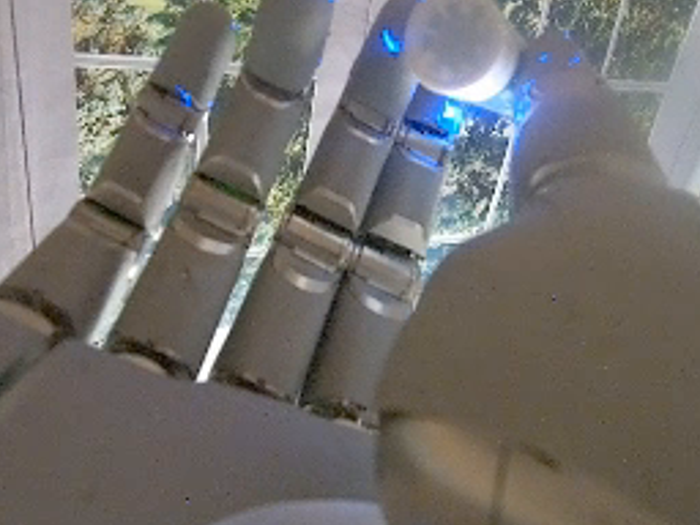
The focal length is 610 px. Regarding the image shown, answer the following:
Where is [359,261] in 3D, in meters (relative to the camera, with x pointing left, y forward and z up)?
(-0.002, 0.125, 0.000)

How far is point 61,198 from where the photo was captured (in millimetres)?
580

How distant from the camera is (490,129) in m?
0.746

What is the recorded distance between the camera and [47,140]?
1.799ft

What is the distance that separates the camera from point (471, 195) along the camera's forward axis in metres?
0.784

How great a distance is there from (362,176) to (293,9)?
0.034 meters

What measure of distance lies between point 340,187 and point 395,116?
0.019 metres

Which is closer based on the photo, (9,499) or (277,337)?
(9,499)

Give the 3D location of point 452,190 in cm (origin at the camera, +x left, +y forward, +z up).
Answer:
(-12.7, 76.7, 8.5)

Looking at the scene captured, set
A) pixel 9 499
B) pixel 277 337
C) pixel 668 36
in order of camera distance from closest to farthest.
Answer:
pixel 9 499
pixel 277 337
pixel 668 36

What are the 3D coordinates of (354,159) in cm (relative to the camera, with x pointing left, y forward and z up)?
(-0.1, 12.7, 2.0)

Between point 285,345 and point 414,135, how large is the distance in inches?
2.04

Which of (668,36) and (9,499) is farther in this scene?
(668,36)

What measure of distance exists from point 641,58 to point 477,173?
265 mm

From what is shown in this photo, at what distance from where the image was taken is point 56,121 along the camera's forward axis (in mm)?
543

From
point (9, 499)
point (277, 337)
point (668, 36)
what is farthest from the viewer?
point (668, 36)

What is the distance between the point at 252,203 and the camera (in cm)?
11.8

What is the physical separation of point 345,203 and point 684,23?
2.817 ft

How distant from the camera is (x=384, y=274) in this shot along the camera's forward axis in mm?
125

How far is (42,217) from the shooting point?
583mm

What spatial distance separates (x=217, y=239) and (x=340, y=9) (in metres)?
0.535

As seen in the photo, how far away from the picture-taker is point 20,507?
56mm
